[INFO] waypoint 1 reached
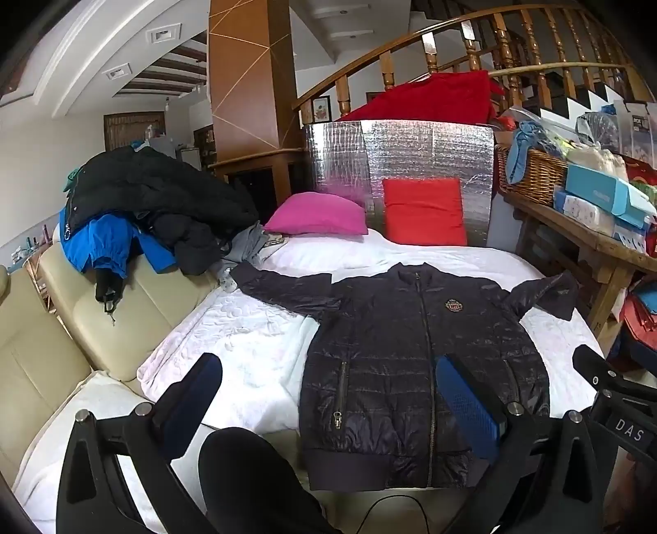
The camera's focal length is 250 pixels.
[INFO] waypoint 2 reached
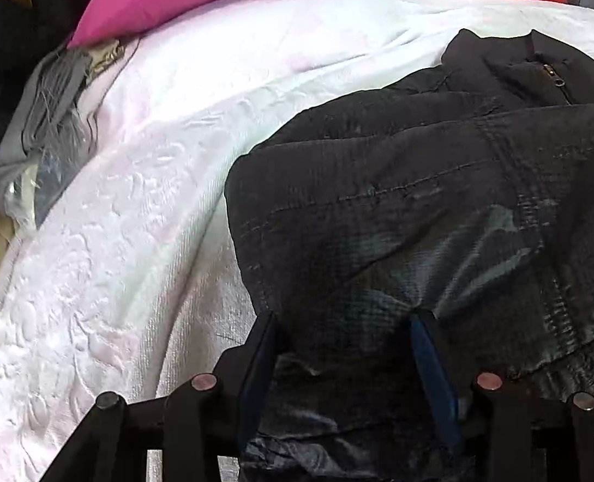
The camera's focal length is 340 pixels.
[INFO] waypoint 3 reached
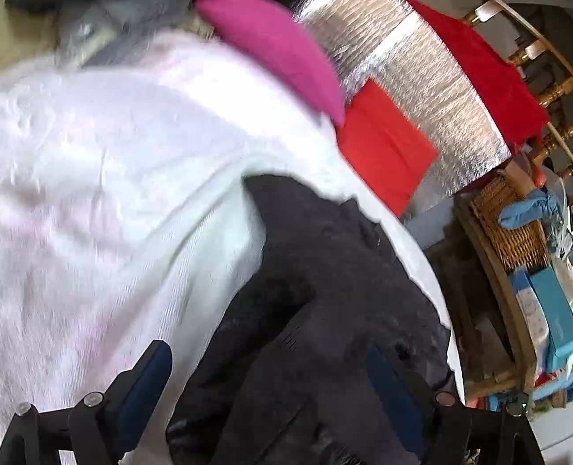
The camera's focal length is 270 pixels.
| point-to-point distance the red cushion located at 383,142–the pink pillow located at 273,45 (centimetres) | 55.7 |
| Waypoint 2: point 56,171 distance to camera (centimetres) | 38.7 |
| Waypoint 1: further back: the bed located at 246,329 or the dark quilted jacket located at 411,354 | bed |
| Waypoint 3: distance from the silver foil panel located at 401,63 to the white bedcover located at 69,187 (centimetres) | 108.4 |
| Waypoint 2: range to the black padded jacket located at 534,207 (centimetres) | 12.2 |
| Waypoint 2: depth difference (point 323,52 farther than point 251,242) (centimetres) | 18.3 |
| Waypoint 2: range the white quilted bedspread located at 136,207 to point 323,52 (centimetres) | 27.4 |
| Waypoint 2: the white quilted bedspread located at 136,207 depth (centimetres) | 29.2 |
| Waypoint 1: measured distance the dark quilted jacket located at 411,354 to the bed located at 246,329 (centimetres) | 42.4 |
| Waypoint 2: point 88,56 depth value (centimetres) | 40.0 |
